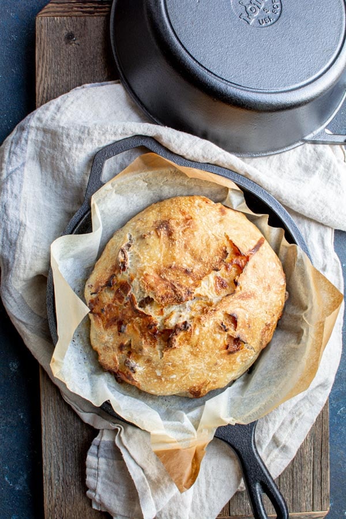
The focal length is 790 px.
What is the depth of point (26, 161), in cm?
83.4
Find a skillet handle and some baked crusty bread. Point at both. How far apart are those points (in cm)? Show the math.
Skillet handle: at (113, 153), depth ≈ 79.4 cm
Baked crusty bread: at (183, 298), depth ≈ 75.9 cm
Gap in the image plane ≈ 16.0 cm
Depth gap = 79.4 − 75.9 = 3.5 cm
Straight-line distance = √(gap in the image plane² + depth gap²) = √(16.0² + 3.5²) = 16.4 cm
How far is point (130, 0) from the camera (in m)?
0.823
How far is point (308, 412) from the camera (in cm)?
85.3
